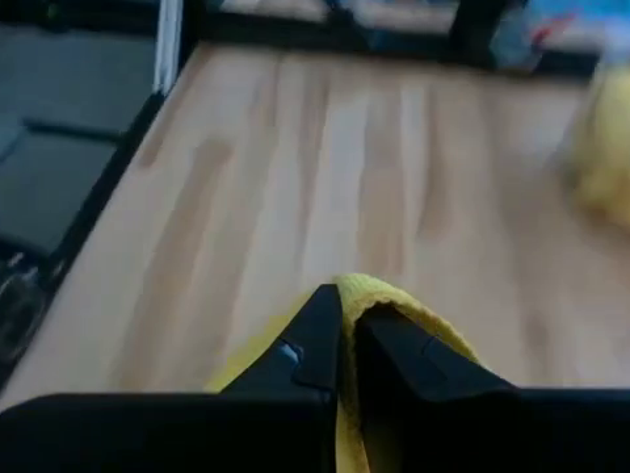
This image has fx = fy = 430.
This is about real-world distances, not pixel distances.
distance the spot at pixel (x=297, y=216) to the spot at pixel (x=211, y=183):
90 mm
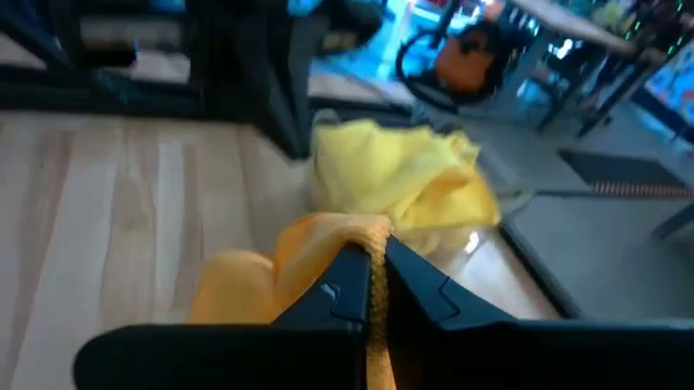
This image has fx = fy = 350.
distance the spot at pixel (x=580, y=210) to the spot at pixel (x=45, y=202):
2734 mm
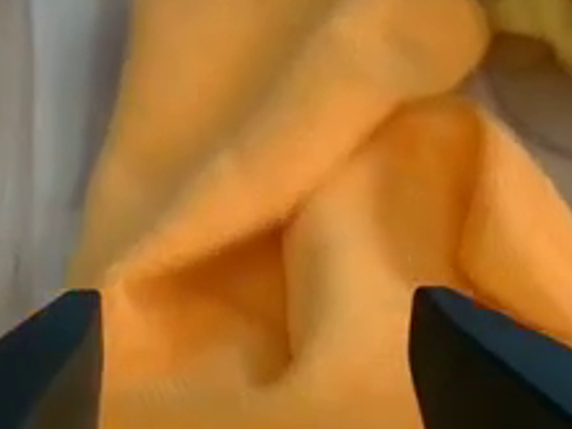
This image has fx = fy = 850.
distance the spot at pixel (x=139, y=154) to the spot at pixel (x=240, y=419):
92 mm
